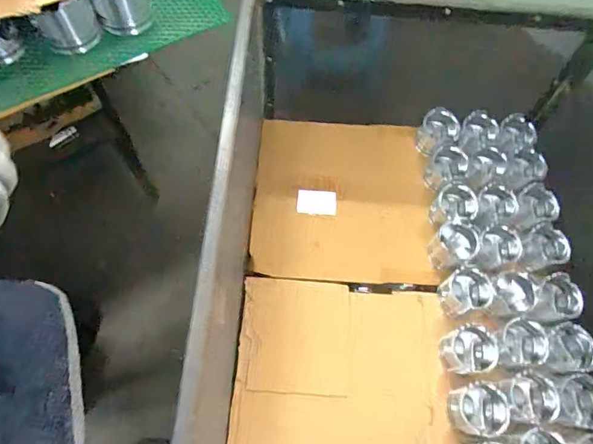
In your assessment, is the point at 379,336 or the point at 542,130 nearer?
the point at 379,336

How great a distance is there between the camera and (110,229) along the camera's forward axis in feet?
4.132

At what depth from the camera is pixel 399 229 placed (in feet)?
3.296

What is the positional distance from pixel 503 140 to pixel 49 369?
104.3 cm

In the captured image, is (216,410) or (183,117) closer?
(216,410)

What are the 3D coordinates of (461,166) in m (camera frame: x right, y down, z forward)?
(0.391, -0.132, 1.019)

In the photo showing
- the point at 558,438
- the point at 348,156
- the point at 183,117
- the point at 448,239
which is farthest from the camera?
the point at 183,117

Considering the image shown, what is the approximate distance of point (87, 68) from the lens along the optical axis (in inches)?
28.17

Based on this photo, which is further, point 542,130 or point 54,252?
point 54,252

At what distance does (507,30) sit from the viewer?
87.3 cm

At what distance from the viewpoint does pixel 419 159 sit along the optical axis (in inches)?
42.91

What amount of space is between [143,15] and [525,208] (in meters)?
0.869

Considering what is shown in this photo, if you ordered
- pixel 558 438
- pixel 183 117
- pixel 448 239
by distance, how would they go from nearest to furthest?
1. pixel 558 438
2. pixel 448 239
3. pixel 183 117

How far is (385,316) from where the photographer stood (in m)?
0.928

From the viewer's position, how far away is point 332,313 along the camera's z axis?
3.027 ft

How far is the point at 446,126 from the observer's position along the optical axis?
1.065 metres

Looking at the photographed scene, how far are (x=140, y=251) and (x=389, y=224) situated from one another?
0.710 meters

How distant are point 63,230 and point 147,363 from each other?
435 mm

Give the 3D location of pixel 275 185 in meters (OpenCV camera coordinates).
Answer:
(-0.049, -0.087, 1.034)

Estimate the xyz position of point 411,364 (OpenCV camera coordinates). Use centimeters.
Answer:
(23.7, 29.5, 89.2)

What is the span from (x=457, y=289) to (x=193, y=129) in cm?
100.9

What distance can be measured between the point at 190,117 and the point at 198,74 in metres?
0.147

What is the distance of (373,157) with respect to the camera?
3.657 ft
